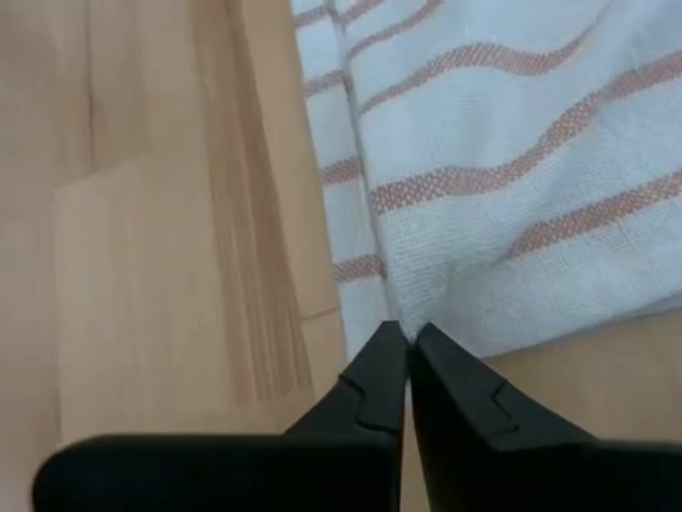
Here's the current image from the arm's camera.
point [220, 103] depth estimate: 18.0 cm
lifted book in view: no
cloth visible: yes
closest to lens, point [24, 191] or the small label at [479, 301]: not visible
